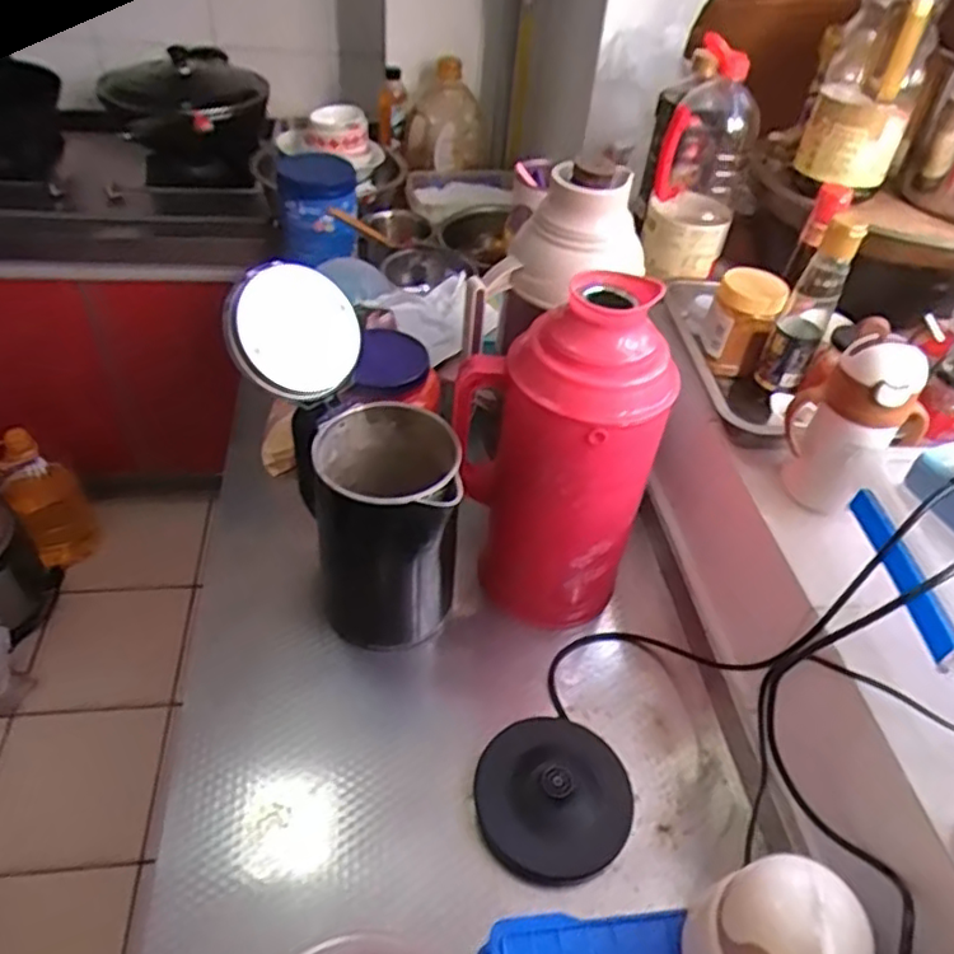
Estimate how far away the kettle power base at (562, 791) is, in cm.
65.3
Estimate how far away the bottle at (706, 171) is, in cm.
85.7
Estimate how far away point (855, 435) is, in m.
0.61
